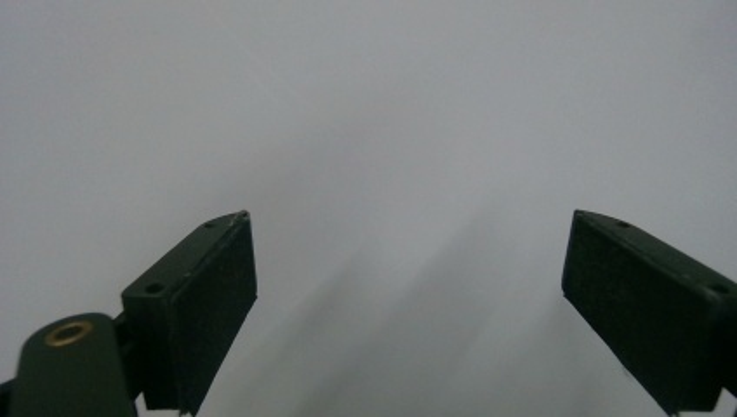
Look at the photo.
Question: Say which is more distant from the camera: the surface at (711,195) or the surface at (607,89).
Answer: the surface at (607,89)

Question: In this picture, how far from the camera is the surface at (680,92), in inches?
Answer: 6 in

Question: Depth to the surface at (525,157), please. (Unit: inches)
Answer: 6 in

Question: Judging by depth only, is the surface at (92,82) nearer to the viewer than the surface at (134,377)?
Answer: no

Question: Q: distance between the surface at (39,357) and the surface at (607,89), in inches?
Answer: 8 in

